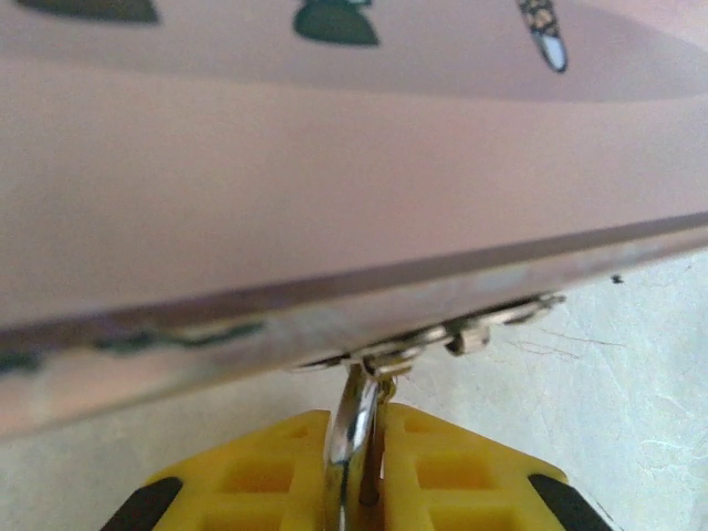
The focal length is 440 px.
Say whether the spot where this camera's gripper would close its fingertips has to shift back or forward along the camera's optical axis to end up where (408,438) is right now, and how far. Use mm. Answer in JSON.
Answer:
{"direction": "back", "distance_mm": 18}

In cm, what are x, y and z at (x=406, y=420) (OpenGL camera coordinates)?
(1.1, -2.9, -8.2)

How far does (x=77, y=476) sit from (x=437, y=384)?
90mm

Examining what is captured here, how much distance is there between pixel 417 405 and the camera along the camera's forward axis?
12.2cm

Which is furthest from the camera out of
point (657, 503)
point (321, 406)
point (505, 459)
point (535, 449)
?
point (657, 503)

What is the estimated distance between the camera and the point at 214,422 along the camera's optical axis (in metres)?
0.098

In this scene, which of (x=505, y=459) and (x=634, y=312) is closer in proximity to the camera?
(x=505, y=459)

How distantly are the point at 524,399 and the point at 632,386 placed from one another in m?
0.059

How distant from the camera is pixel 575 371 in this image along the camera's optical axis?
0.507 feet

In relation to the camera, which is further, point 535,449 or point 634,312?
point 634,312

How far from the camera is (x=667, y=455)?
0.549ft

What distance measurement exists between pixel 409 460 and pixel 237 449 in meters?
0.028

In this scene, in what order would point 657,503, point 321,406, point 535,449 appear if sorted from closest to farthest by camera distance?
point 321,406, point 535,449, point 657,503

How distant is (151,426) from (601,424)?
0.488ft

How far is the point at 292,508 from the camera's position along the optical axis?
2.20 inches

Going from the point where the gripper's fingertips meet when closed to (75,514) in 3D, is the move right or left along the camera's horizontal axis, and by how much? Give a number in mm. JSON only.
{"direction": "left", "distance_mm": 53}

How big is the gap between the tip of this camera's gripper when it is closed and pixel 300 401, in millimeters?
20

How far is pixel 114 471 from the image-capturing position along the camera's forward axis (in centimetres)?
8.7

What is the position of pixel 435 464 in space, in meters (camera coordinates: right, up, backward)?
(0.014, -0.032, -0.070)

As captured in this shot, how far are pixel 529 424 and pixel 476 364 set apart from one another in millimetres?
28

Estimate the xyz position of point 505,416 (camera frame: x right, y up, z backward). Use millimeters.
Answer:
(49, -47, -136)

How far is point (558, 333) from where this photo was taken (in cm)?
15.4

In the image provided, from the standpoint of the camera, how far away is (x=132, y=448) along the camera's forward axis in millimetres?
90

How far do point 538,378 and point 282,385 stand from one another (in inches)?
3.52

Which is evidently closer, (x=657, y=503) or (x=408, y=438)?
(x=408, y=438)

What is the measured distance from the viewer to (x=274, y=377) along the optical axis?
0.107 m

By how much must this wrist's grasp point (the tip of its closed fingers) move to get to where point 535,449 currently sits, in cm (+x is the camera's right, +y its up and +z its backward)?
(6.0, -2.4, -4.6)
